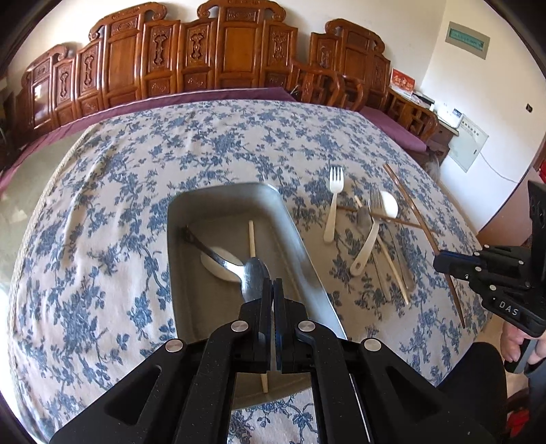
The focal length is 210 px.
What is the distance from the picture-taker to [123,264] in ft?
0.66

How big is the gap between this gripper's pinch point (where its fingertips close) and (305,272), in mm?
76

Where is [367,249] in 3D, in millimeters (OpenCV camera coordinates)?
(120, 21, 246)

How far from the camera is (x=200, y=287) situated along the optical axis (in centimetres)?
20.5

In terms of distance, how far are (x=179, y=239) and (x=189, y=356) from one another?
0.573 feet

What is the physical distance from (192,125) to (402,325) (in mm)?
551

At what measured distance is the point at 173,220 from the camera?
201mm

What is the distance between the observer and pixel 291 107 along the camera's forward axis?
0.58 m

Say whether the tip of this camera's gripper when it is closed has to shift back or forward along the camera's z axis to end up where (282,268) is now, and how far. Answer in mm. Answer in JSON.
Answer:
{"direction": "forward", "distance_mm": 104}

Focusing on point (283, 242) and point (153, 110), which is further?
point (153, 110)

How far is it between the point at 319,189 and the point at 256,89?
1.01m

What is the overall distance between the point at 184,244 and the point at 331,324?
179 mm

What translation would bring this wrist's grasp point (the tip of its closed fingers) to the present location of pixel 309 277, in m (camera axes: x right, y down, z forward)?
(0.035, 0.007, 0.060)

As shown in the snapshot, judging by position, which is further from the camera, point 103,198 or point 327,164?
point 327,164

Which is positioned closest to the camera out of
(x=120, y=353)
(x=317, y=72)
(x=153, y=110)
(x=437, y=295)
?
(x=120, y=353)

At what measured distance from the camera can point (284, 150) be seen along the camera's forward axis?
397 mm

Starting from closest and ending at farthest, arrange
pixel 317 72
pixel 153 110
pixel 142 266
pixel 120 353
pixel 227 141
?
pixel 120 353
pixel 142 266
pixel 227 141
pixel 153 110
pixel 317 72

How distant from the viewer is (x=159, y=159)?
32.9cm

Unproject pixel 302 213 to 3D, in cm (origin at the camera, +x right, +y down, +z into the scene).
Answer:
(4.2, -2.6, 29.3)

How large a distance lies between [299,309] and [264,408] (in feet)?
0.43

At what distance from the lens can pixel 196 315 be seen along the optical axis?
0.610 ft

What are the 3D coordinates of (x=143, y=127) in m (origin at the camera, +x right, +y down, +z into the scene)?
(-0.324, -0.264, 0.406)

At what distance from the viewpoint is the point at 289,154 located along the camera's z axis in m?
0.39

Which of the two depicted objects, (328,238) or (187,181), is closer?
(328,238)

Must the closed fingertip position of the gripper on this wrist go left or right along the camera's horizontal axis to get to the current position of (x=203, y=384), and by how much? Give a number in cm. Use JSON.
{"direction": "left", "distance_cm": 2.1}

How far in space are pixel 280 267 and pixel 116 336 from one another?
200 millimetres

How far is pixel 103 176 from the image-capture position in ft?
0.94
